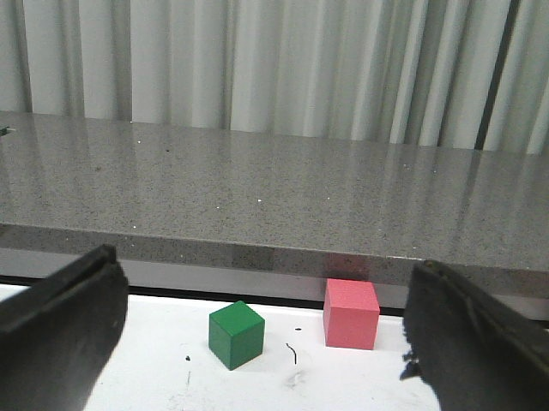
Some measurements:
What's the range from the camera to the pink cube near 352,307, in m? 0.507
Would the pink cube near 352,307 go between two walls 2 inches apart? no
